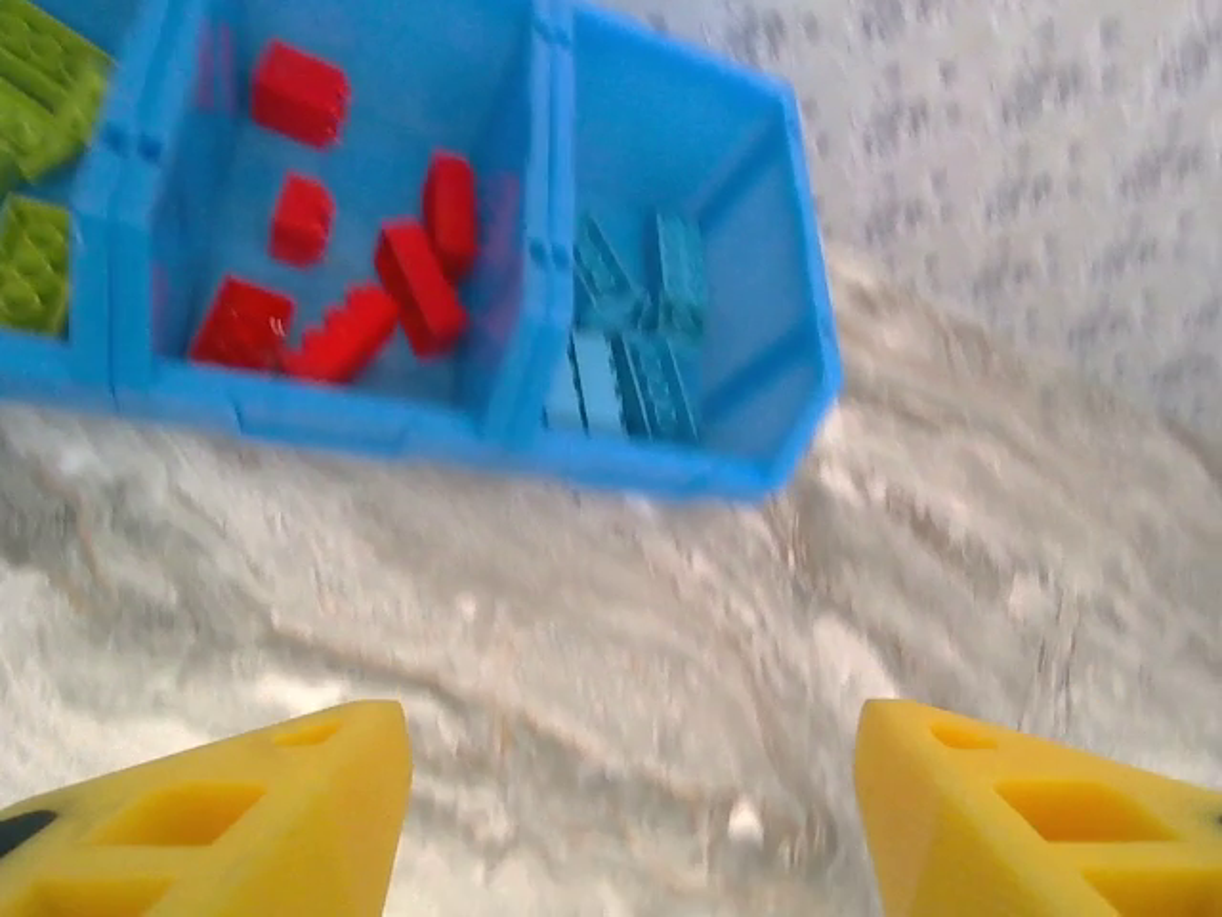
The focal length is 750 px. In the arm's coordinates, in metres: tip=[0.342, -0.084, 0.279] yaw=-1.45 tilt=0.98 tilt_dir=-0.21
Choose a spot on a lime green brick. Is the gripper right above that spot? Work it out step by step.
Lime green brick: at (31, 224)
Spot straight below the gripper: (352, 797)
Error right in the picture: about -0.169 m
Error up in the picture: about 0.217 m
Picture right, in the arm's axes = (cos(yaw), sin(yaw)) = (cos(-1.45), sin(-1.45)) = (0.121, -0.993)
Picture up, in the arm's axes = (-sin(yaw), cos(yaw)) = (0.993, 0.121)
Move = error right * picture right + error up * picture up = -0.169 * (0.121, -0.993) + 0.217 * (0.993, 0.121) = (0.195, 0.194) m
Target = tip + move = (0.342, -0.084) + (0.195, 0.194) = (0.537, 0.110) m
Length of the move = sqrt(0.195^2 + 0.194^2) = 0.275 m
Lined up (within 0.02 m)? 0.275 >= 0.02, so no
